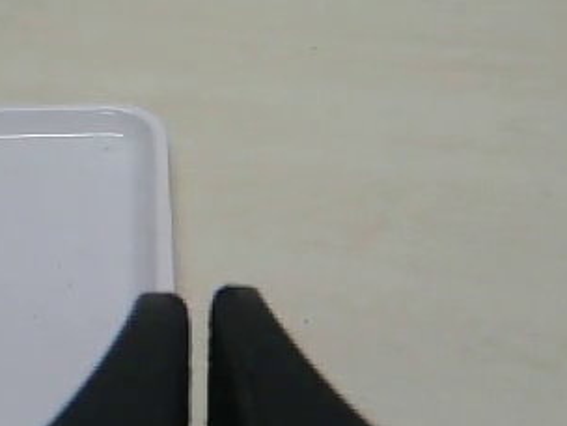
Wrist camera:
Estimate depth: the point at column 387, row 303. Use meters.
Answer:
The depth is 0.396m.
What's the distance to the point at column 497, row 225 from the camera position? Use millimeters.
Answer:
Close to 442mm.
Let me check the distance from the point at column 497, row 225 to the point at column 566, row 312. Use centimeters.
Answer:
My estimate is 5.6cm.
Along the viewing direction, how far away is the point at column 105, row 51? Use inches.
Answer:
The point at column 105, row 51 sits about 21.1in away.
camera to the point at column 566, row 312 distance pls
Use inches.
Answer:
Maybe 15.9in.
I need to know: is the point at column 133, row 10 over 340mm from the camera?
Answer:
Yes
